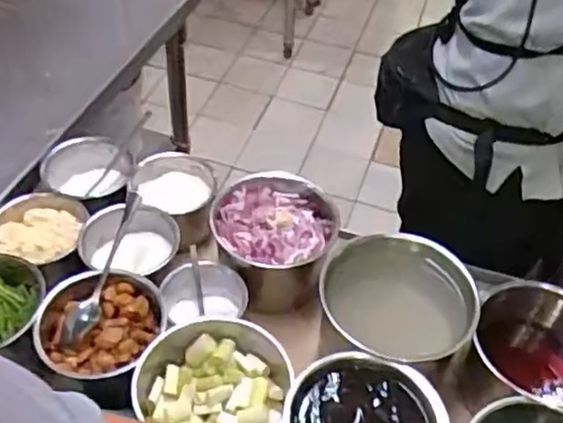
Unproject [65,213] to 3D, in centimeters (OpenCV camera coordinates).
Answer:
(-27.5, 0.3, 85.5)

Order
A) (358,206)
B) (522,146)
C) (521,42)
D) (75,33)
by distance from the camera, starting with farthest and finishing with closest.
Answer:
(358,206), (75,33), (522,146), (521,42)

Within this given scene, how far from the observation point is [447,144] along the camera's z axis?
35.28 inches

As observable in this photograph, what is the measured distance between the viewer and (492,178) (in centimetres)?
87.4

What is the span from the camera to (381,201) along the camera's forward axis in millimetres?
2001

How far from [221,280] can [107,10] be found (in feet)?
1.93

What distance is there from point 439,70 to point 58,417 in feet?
2.48

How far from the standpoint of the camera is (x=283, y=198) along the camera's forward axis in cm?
86.3

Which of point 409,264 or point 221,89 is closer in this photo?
point 409,264

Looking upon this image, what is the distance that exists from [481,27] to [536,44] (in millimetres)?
84

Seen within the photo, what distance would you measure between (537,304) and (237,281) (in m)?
0.35

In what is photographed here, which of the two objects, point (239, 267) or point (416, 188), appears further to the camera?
point (416, 188)

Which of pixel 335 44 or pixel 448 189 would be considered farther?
pixel 335 44

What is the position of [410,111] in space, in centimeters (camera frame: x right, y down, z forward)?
(18.0, -13.9, 93.2)

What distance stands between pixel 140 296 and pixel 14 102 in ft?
1.90

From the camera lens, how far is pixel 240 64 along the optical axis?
2326mm

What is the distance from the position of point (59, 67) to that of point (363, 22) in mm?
1515

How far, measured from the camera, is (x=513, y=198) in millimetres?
896

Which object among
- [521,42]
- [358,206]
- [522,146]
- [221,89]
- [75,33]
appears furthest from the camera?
[221,89]

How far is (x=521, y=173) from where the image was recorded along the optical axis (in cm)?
87.1

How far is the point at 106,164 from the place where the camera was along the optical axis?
95.6 centimetres

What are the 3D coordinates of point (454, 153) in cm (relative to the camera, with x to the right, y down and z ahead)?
(23.3, -7.8, 90.0)

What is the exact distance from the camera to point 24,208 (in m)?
0.83
